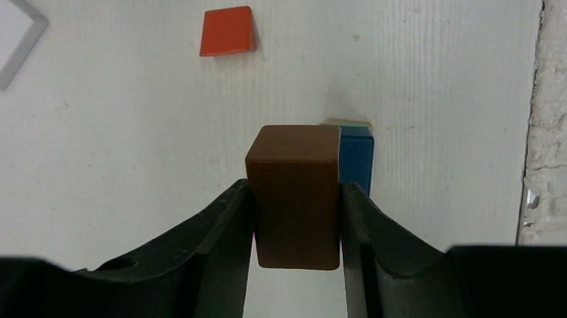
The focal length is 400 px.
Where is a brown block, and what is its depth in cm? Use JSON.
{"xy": [294, 196], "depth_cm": 13.0}
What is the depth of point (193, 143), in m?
0.267
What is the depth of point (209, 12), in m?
0.246
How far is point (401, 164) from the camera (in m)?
0.266
